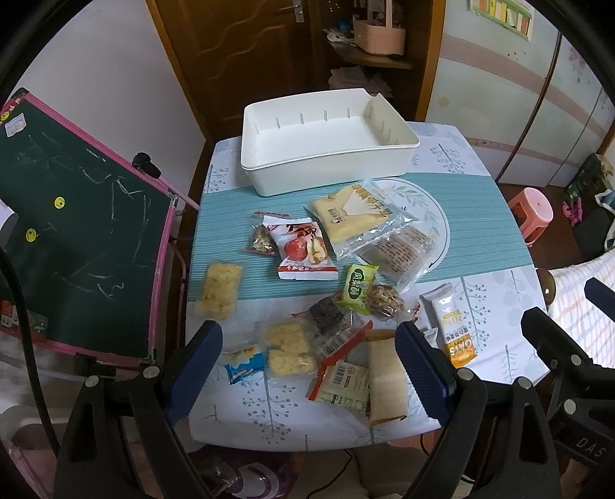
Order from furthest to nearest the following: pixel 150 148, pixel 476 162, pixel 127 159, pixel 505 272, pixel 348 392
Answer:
pixel 150 148 → pixel 127 159 → pixel 476 162 → pixel 505 272 → pixel 348 392

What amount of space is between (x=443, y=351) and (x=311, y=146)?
466mm

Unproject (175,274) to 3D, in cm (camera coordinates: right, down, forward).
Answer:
(-66.3, 7.1, 107.5)

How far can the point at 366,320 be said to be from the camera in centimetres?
31.3

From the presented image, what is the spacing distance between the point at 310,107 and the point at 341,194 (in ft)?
0.902

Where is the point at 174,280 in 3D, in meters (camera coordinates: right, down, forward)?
(-0.665, 0.100, 1.064)

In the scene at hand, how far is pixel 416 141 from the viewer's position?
0.347 metres

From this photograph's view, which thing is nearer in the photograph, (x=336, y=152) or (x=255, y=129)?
(x=336, y=152)

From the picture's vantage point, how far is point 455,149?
1.457 ft

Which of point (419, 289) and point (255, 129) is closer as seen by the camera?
point (419, 289)

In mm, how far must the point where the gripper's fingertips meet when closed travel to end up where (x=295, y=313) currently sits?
200

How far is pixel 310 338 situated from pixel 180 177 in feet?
4.244

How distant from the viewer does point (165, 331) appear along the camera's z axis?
95.8 cm

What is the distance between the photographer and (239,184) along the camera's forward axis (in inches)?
17.57

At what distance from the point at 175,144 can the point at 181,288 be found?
82.5cm

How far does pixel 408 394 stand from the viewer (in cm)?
26.1

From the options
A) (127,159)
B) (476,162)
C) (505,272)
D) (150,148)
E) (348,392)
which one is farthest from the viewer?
(150,148)

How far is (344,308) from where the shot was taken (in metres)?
0.317

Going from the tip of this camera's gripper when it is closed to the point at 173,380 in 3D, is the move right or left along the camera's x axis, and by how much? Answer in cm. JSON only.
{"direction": "left", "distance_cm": 4.5}

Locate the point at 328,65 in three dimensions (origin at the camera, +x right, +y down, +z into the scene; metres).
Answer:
(0.138, -1.171, 1.056)

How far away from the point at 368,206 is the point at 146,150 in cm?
107.8

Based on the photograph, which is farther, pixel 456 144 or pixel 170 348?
pixel 170 348

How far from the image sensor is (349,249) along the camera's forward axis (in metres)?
0.310

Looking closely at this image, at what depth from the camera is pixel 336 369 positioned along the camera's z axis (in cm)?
28.0

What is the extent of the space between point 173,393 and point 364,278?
11.51 inches

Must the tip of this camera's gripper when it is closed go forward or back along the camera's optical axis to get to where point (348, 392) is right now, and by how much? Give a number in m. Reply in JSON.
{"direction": "forward", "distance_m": 0.133}

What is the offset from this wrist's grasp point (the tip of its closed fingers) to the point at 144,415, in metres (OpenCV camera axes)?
(-0.048, 0.012, -0.084)
